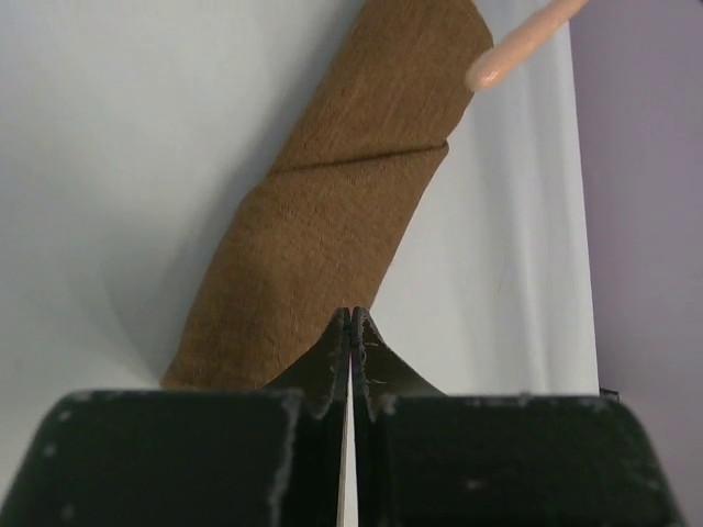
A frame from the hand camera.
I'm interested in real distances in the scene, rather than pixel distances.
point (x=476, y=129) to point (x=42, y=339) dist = 29.3 centimetres
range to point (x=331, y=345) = 10.8 centimetres
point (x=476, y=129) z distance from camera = 31.9 centimetres
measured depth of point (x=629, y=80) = 51.0 centimetres
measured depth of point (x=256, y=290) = 16.1 centimetres
